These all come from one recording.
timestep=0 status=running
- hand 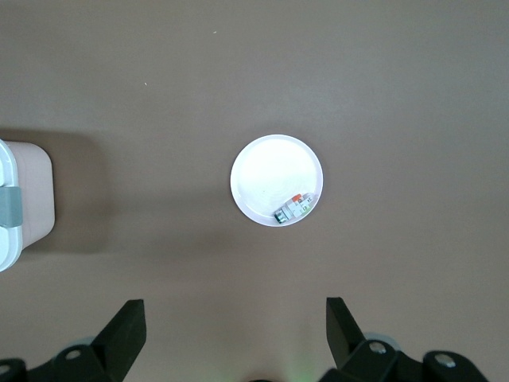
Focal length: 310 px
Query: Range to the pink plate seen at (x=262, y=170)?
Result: approx. 62.6 cm
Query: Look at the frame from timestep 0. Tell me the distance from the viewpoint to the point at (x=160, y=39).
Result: approx. 59.2 cm
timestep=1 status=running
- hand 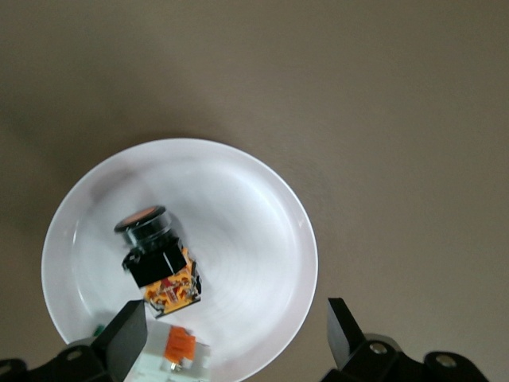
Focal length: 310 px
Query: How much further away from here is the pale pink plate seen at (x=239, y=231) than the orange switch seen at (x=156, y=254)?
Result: approx. 3.4 cm
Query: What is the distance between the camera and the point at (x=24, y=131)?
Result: approx. 20.0 cm
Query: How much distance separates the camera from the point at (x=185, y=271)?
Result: approx. 19.9 cm
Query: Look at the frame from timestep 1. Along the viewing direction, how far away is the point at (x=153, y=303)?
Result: approx. 19.9 cm
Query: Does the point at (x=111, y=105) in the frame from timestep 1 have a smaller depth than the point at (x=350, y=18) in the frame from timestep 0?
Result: yes
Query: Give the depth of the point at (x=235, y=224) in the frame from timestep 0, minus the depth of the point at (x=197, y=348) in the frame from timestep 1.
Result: 41.9 cm
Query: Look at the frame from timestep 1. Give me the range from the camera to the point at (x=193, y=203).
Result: approx. 21.9 cm
